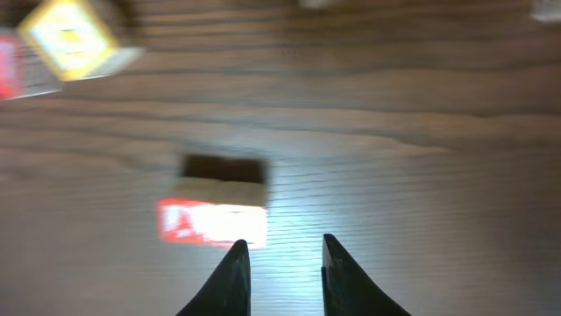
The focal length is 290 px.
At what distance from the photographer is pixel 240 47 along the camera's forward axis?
16.1cm

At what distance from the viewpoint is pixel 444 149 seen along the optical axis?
175 mm

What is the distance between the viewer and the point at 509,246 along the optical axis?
0.646ft

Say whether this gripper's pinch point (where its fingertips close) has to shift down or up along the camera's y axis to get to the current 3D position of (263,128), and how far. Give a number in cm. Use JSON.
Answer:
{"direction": "up", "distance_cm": 5.2}

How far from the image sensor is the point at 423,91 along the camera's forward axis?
0.164 metres

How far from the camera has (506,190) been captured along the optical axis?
18.3 cm

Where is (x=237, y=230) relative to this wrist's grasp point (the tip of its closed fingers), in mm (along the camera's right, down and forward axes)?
(-24, 8, 72)

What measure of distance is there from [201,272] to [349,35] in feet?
0.638

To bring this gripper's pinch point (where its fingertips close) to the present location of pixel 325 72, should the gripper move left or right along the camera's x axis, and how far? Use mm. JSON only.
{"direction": "right", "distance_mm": 28}

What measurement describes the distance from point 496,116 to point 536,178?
5.3 centimetres

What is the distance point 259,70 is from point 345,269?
0.126 meters

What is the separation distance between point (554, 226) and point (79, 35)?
0.305 meters

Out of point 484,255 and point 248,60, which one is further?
point 484,255

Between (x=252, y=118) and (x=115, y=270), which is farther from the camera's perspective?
(x=115, y=270)

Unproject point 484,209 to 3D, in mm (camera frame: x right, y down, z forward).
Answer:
(138, 35, 188)

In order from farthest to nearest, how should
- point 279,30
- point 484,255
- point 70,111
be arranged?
1. point 484,255
2. point 70,111
3. point 279,30

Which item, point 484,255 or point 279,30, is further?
point 484,255

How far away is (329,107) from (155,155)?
11.6 cm

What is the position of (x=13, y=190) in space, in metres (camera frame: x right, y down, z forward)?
(-0.188, 0.024, 0.201)

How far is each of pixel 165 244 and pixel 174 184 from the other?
5.2 cm

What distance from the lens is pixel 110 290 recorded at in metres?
0.229

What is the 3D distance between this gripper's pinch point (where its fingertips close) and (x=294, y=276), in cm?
13.3

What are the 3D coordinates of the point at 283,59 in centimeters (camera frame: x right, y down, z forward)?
(0.3, -5.5, 16.2)

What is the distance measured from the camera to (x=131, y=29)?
0.523 ft

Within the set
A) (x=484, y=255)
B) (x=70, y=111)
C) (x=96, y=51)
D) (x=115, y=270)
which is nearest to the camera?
(x=96, y=51)

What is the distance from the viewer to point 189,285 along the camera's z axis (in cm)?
22.3

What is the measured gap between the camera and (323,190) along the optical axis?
0.189 meters
